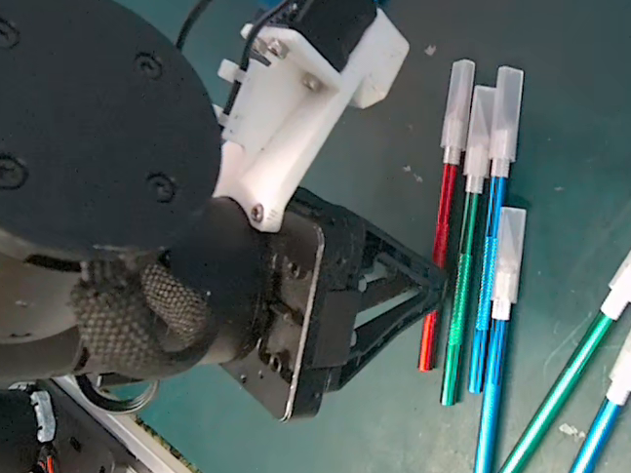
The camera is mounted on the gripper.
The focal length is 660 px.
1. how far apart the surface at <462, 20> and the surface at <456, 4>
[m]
I'd say 0.010 m.
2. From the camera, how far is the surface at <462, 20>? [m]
It's 0.327 m away.
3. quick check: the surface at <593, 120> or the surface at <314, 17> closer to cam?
The surface at <314, 17> is nearer.
